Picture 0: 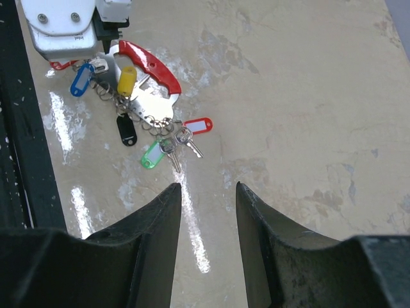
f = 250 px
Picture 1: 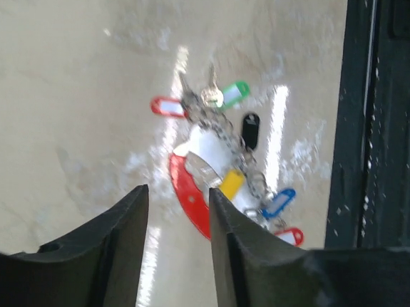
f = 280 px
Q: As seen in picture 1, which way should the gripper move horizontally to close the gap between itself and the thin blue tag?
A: right
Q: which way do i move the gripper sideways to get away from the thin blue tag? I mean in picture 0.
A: right
